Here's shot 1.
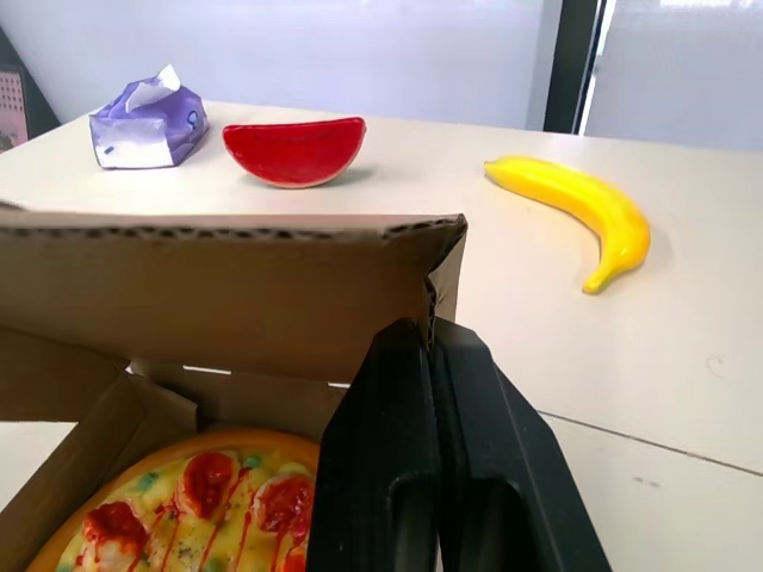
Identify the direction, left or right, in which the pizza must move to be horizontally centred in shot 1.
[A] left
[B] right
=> [B]
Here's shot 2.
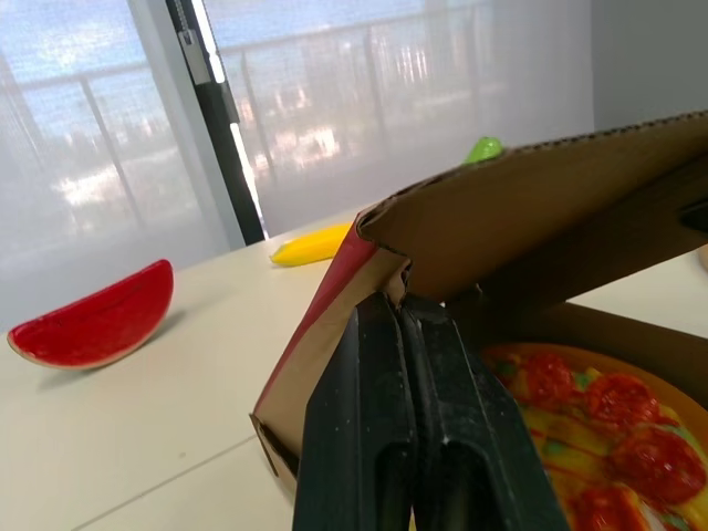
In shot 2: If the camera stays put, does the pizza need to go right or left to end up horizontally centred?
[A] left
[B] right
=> [A]
